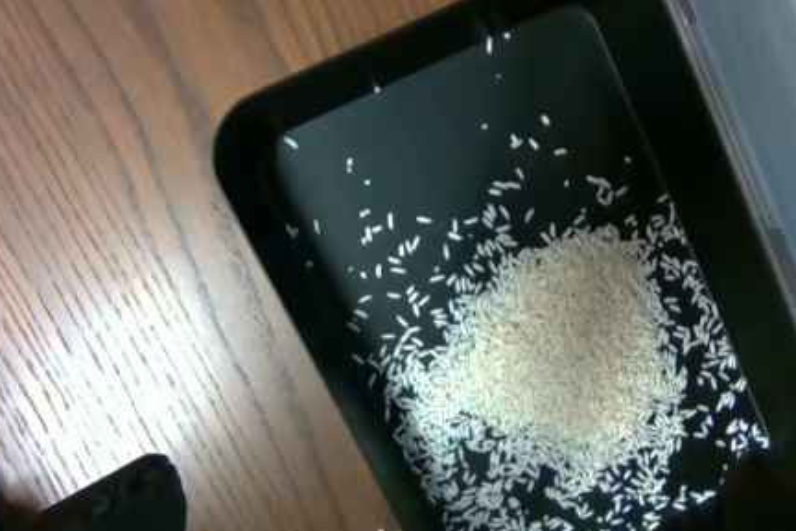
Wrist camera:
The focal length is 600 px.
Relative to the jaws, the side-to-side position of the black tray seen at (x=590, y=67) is 63 mm to the right.
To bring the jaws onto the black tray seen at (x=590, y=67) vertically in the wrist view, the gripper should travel 37 mm up.
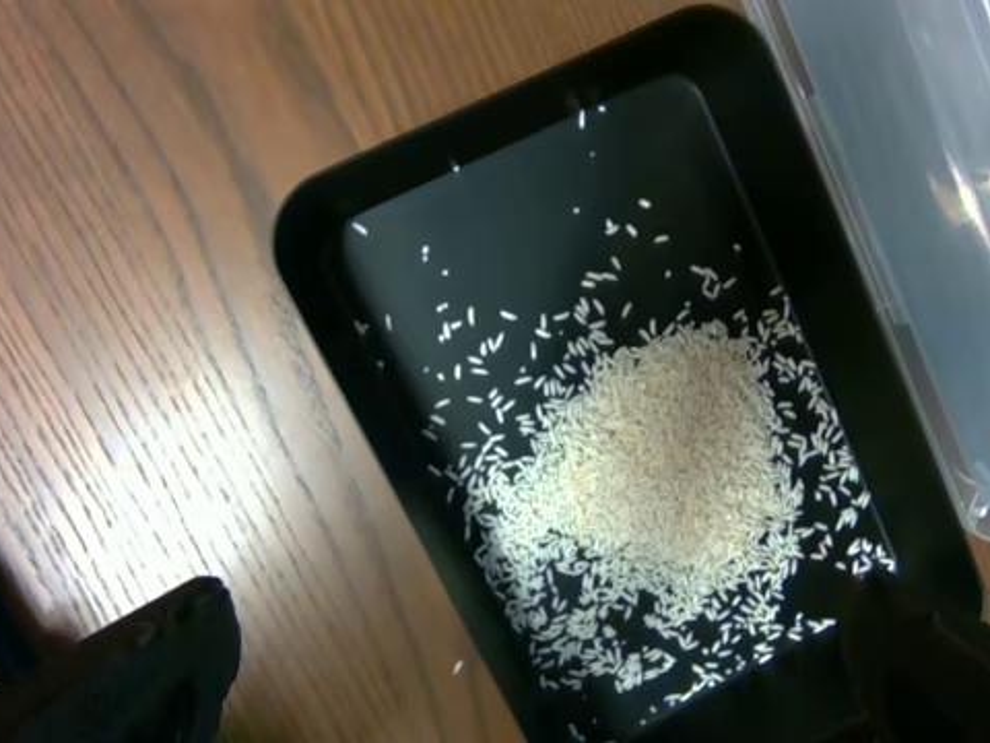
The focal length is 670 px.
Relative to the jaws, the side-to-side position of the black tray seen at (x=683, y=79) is 59 mm to the right.
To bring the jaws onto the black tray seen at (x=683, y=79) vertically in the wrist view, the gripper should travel 60 mm up.
